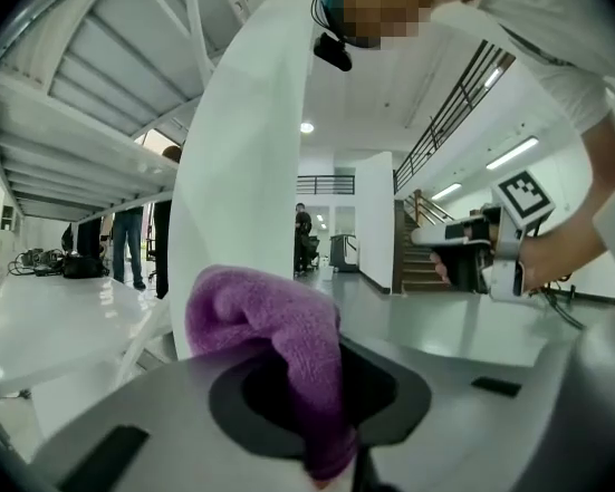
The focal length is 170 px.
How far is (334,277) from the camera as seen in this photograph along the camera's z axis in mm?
3395

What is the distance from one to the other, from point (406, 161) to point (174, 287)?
19.995ft

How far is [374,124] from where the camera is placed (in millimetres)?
5127

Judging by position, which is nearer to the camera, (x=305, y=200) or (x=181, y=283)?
(x=181, y=283)

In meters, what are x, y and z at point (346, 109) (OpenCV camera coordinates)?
(1.218, -4.476, 4.583)

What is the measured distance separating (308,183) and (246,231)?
20.395 ft

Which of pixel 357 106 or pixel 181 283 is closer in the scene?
pixel 181 283

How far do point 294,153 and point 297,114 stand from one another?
15.1 cm

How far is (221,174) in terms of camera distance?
290 mm

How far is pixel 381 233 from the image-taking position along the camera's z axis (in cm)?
251.3

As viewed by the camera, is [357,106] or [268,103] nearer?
[268,103]

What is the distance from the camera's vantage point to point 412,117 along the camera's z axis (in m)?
4.304

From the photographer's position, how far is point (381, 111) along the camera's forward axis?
4.414 meters

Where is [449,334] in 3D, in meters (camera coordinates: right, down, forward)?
(0.968, 0.606, 0.855)

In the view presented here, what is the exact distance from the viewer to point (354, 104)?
169.01 inches

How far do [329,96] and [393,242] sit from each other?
4891 millimetres

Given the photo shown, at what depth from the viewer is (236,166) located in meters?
0.289
